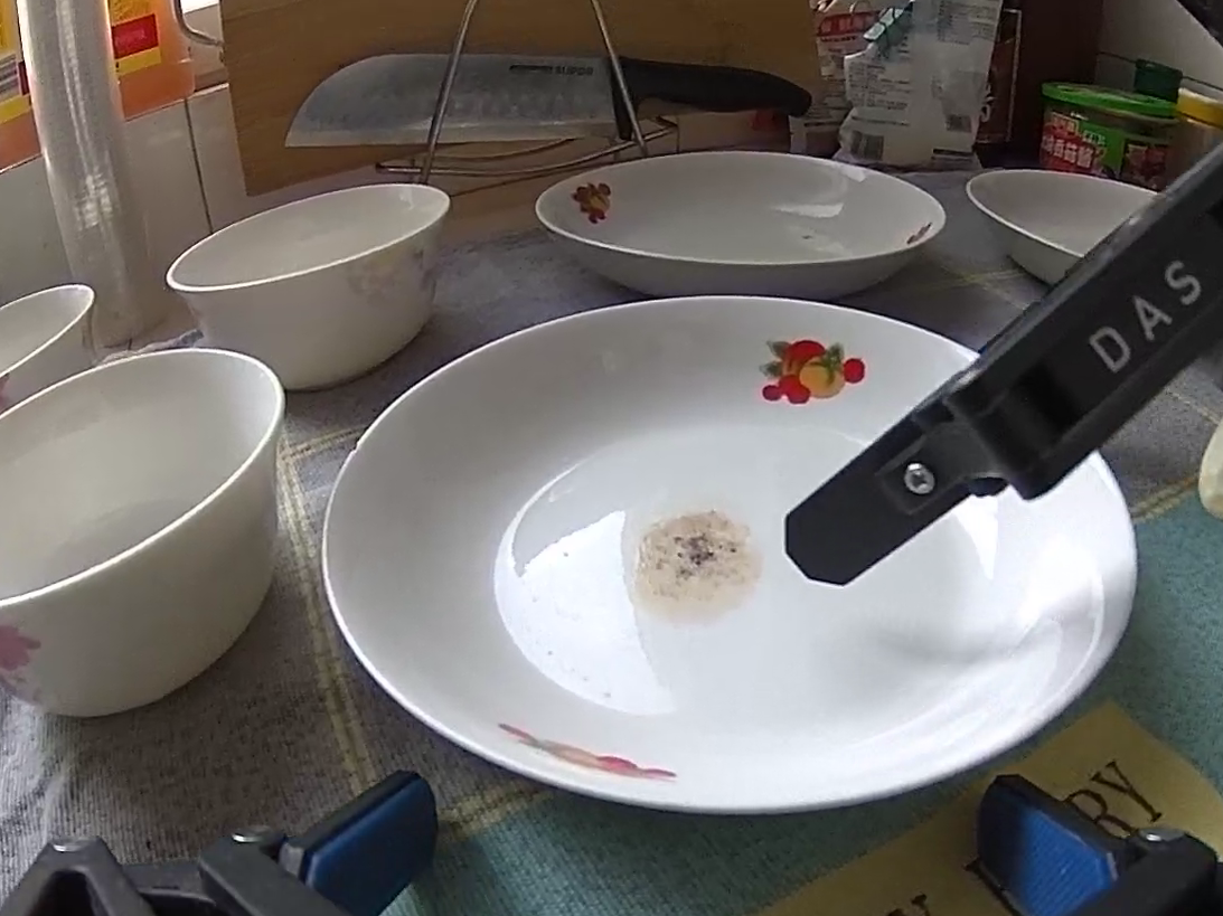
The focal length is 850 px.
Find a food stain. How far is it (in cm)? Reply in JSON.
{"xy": [696, 563], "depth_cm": 20.6}
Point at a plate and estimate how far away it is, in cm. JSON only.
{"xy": [553, 563], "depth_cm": 20.3}
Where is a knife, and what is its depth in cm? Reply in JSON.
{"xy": [504, 97], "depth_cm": 37.9}
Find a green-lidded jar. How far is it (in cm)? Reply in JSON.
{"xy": [1094, 129], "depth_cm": 47.8}
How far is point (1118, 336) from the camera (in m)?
0.106
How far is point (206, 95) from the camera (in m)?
0.357
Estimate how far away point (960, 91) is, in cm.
50.0
